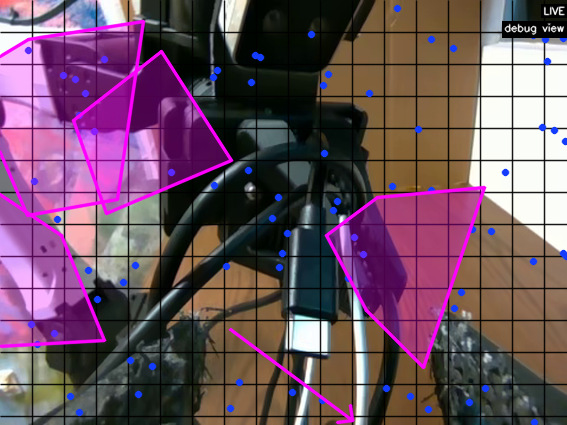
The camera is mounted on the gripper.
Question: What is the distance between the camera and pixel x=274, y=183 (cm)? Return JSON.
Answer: {"estimate_cm": 14.2}

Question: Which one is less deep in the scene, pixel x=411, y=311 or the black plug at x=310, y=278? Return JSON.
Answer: {"estimate": "black plug at x=310, y=278"}

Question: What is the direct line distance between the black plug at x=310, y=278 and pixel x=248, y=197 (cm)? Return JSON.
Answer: {"estimate_cm": 5.8}

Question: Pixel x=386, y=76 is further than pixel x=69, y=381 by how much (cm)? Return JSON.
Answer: {"estimate_cm": 44.3}

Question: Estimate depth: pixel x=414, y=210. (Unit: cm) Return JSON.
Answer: {"estimate_cm": 90.9}

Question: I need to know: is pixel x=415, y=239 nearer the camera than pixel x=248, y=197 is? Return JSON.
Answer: {"estimate": false}

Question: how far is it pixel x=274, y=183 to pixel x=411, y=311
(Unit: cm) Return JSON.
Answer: {"estimate_cm": 53.3}

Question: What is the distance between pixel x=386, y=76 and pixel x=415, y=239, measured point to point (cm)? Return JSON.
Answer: {"estimate_cm": 39.8}

